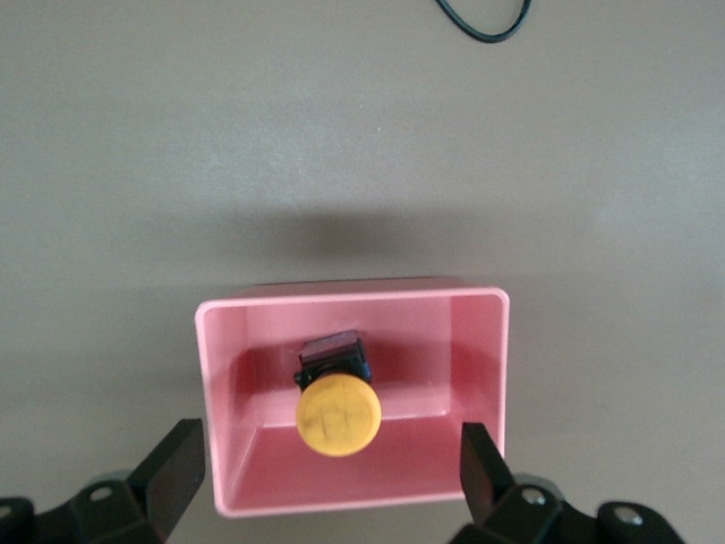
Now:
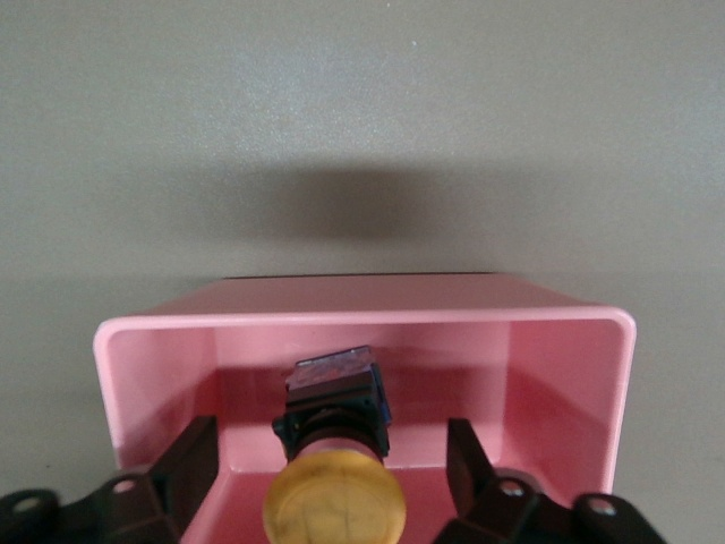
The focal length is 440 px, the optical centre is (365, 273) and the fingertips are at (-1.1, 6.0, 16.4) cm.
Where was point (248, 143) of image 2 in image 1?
[271, 194]
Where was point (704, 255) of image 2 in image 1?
[578, 261]
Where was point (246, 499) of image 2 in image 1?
[269, 443]
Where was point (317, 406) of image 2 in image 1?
[322, 363]
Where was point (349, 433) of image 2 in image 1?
[345, 372]
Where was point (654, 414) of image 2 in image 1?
[554, 373]
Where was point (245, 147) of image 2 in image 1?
[268, 196]
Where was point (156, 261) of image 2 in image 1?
[207, 274]
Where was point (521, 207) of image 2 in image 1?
[454, 232]
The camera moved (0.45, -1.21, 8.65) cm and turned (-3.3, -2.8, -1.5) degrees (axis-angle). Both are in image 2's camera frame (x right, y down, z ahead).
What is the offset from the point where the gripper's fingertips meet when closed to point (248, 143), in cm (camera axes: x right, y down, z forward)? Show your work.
Same point in image 1: (271, 194)
Lens distortion: small
Without the rotation = (271, 194) rotated by (3.3, 2.8, 1.5) degrees = (295, 166)
Shift in x = 295 − 248 = 47 px
Pixels from centre = 295 − 365 = -70 px
Depth = (focal length × move right − pixels from centre × move ahead) / shift = (440 × 0.45 − (-70) × 8.65) / 47 = (198 − (-605.5)) / 47 = 803.5 / 47 = 17.1 cm
Right of the camera = (x − centre x) × depth / focal length = (248 − 365) × 17.1 / 440 = -4.5 cm
Down from the camera = (y − centre y) × depth / focal length = (143 − 273) × 17.1 / 440 = -5.1 cm
From the fingertips = (right, down, depth) − fingertips = (-4.5, -5.1, 17.1) − (-1.1, 6.0, 16.4) = (-3.4, -11.1, 0.7) cm
If I closed now, would that point be between the fingertips? no
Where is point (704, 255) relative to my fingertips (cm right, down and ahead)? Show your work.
Same point in image 1: (578, 261)
Lens distortion: small
Without the rotation = (578, 261) rotated by (3.3, 2.8, 1.5) degrees = (606, 241)
Shift in x = 606 − 704 = -98 px
Pixels from centre = 606 − 365 = 241 px
Depth = (focal length × move right − pixels from centre × move ahead) / shift = (440 × 0.45 − 241 × 8.65) / (-98) = (198 − 2084.65) / (-98) = -1886.65 / (-98) = 19.3 cm
Right of the camera ≈ 15.1 cm
Down from the camera ≈ -0.8 cm
From the fingertips = (right, down, depth) − fingertips = (15.1, -0.8, 19.3) − (-1.1, 6.0, 16.4) = (16.2, -6.8, 2.9) cm
If I closed now, would that point be between the fingertips? no
